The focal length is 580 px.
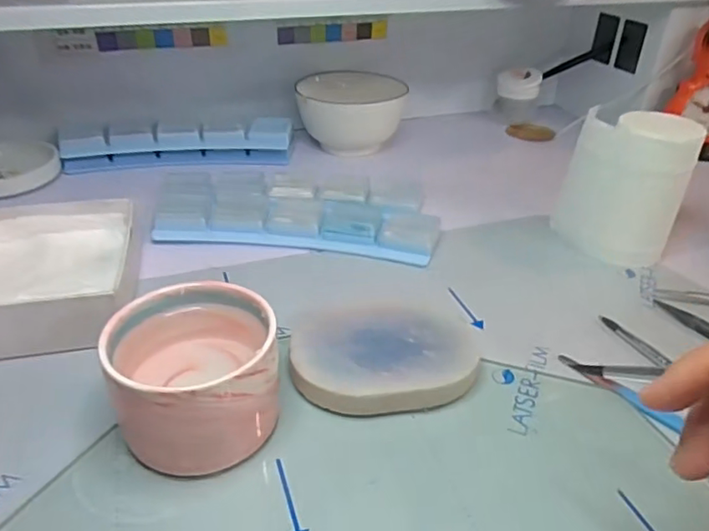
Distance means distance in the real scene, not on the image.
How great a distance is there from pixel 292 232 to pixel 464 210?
0.512 feet

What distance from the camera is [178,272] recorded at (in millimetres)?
433

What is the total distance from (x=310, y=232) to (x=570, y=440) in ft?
0.82

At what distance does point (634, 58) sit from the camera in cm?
64.6

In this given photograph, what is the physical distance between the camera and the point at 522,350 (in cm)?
36.1

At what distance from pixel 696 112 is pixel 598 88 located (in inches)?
4.62

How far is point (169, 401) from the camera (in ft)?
0.80

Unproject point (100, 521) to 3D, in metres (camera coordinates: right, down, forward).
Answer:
(-0.114, 0.115, 0.260)

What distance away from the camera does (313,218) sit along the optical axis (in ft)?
1.56

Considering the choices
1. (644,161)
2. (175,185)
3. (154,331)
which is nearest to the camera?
(154,331)

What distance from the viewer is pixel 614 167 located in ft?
1.38

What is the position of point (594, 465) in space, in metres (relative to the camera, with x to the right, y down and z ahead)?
(0.119, 0.099, 0.287)

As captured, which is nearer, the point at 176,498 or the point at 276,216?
the point at 176,498

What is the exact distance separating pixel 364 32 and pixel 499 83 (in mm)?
184

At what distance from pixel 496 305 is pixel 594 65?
0.46m

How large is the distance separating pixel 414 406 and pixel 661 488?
123 mm

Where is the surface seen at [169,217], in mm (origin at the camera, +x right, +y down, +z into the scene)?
(-151, -39, 472)

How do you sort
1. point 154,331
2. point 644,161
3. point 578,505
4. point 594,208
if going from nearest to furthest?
point 578,505
point 154,331
point 644,161
point 594,208

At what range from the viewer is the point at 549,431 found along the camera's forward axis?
305 mm

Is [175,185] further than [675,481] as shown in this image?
Yes

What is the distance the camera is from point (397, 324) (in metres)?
0.36

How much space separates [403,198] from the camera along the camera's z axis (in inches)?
20.42

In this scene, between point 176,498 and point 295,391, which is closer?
point 176,498
